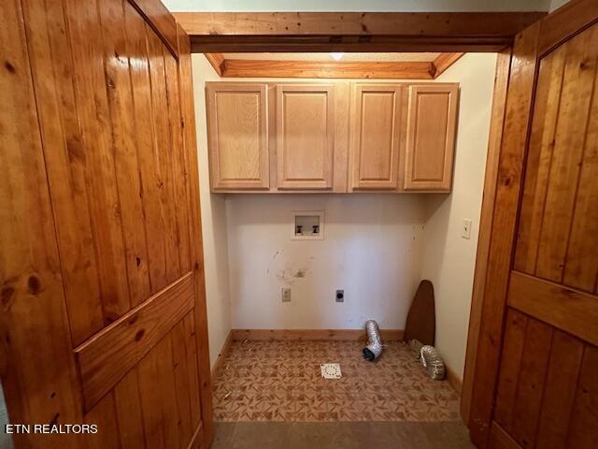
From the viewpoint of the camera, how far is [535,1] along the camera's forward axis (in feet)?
3.34

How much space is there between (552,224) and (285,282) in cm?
182

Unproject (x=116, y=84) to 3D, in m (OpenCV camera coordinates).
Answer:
(-0.53, -0.40, 0.65)

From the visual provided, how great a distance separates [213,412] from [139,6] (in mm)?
2087

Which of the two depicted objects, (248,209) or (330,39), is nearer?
(330,39)

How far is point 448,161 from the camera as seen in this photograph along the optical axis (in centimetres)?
167

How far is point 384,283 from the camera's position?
2189mm

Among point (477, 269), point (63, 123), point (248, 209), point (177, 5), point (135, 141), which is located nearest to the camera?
point (63, 123)

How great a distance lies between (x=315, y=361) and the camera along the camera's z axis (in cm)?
194

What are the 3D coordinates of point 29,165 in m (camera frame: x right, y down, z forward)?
(-0.54, -0.12, 0.46)

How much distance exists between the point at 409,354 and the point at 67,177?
2.50 m

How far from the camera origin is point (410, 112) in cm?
163

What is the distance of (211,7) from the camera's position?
1.02 m

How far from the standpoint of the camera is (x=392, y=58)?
1.79 meters

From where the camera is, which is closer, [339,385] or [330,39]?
[330,39]

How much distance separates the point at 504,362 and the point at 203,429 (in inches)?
62.1

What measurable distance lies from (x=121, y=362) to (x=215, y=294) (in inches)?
45.5

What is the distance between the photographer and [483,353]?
1207 millimetres

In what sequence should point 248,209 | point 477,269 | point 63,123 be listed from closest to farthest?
point 63,123
point 477,269
point 248,209

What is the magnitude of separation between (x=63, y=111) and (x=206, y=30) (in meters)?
0.81

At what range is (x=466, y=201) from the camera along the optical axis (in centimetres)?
157

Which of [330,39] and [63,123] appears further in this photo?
[330,39]

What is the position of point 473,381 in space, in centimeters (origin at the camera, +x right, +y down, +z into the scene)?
(98, 88, 128)
